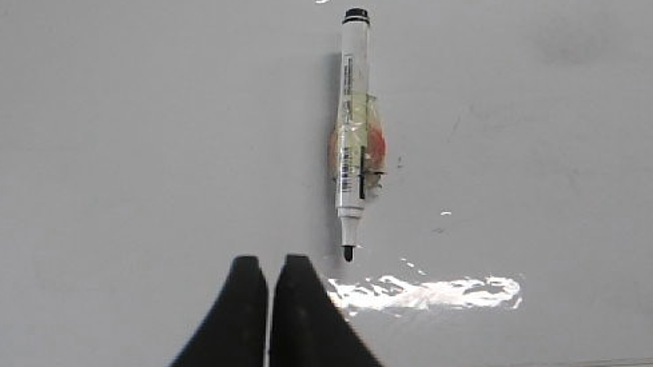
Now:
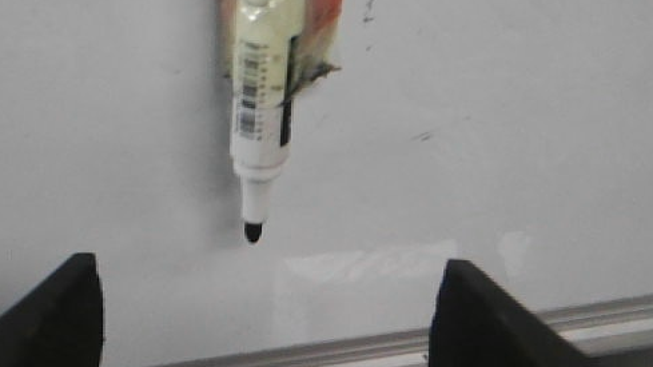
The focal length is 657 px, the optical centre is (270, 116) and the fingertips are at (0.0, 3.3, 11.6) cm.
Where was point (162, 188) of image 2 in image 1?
[299, 241]
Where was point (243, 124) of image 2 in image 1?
[342, 185]
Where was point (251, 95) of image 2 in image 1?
[345, 170]
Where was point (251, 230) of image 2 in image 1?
[347, 250]
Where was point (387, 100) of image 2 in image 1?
[415, 204]
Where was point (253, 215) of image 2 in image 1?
[348, 241]
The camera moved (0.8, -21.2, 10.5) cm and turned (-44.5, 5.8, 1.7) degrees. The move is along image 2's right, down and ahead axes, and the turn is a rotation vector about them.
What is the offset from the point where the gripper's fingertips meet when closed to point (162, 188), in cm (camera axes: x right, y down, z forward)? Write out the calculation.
Same point in image 1: (299, 241)
Lens distortion: small
With the camera's turn undone = (299, 241) rotated by (44.5, -5.8, -1.7) degrees = (223, -323)
Shift in y = -323 - 188 = -511 px
Pixels from centre = -323 - 116 = -439 px
Depth = (focal length * move down - pixels from centre * move ahead) / shift = (657 * (-21.2) - (-439) * 10.5) / (-511) = (-13928.4 - (-4609.5)) / (-511) = -9318.9 / (-511) = 18.2 cm
Right of the camera = (x - centre x) * depth / focal length = (162 - 270) * 18.2 / 657 = -3.0 cm
Down from the camera = (y - centre y) * depth / focal length = (188 - 116) * 18.2 / 657 = 2.0 cm
From the fingertips = (right, down, depth) - fingertips = (-3.0, 2.0, 18.2) - (0.0, 3.3, 11.6) = (-3.0, -1.3, 6.6) cm
Is that point where the fingertips would close? no
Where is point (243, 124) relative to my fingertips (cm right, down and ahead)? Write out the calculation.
Same point in image 1: (342, 185)
Lens distortion: small
With the camera's turn undone = (342, 185) rotated by (44.5, -5.8, -1.7) degrees = (275, -407)
Shift in y = -407 - 124 = -531 px
Pixels from centre = -407 - 116 = -523 px
Depth = (focal length * move down - pixels from centre * move ahead) / shift = (657 * (-21.2) - (-523) * 10.5) / (-531) = (-13928.4 - (-5491.5)) / (-531) = -8436.9 / (-531) = 15.9 cm
Right of the camera = (x - centre x) * depth / focal length = (243 - 270) * 15.9 / 657 = -0.7 cm
Down from the camera = (y - centre y) * depth / focal length = (124 - 116) * 15.9 / 657 = 0.2 cm
From the fingertips = (right, down, depth) - fingertips = (-0.7, 0.2, 15.9) - (0.0, 3.3, 11.6) = (-0.7, -3.1, 4.3) cm
Is that point where the fingertips would close? no
